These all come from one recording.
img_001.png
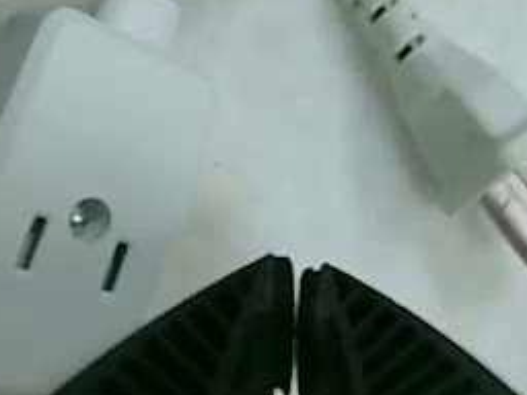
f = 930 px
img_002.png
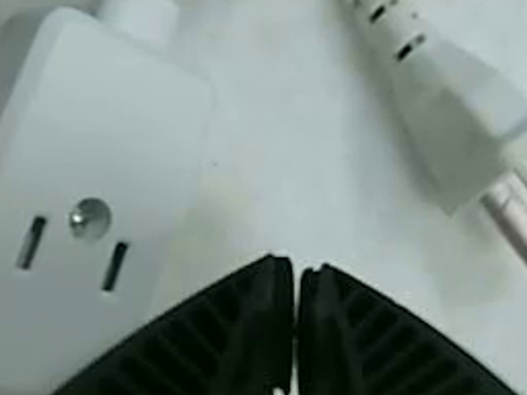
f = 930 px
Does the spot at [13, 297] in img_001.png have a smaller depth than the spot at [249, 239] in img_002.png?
Yes
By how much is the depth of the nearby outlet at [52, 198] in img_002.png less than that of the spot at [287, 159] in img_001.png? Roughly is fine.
1 in
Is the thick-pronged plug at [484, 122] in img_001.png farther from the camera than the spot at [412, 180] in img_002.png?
No
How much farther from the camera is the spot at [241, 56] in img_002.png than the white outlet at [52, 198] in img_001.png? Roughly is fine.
1 in
